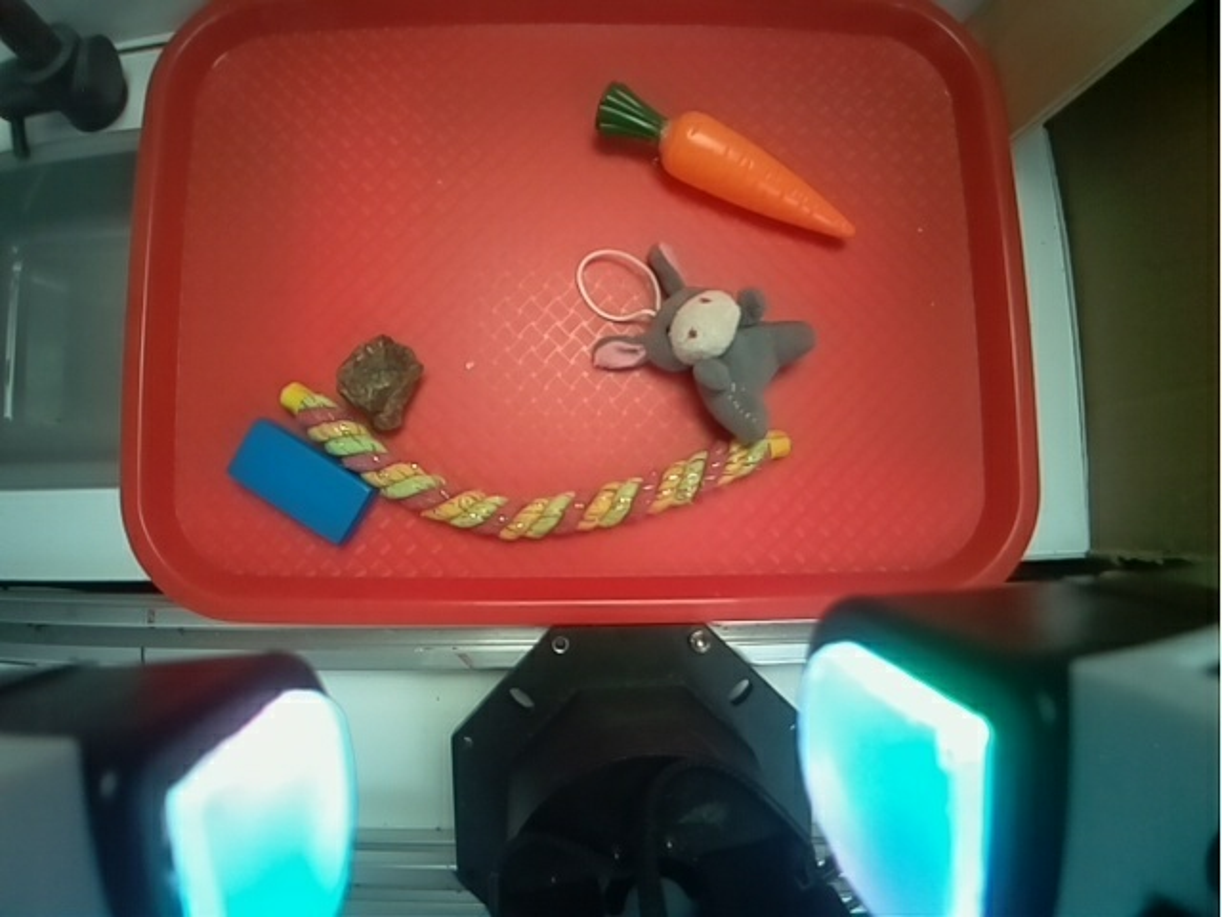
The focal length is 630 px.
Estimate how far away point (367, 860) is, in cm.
27.3
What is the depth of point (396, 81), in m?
0.293
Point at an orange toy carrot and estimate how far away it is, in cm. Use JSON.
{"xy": [736, 167], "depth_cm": 27.2}
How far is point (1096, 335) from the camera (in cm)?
29.0
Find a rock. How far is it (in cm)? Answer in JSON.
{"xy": [382, 379], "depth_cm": 25.9}
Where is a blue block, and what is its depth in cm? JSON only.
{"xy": [300, 482], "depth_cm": 26.9}
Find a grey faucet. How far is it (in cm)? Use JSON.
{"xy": [56, 69], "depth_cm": 25.2}
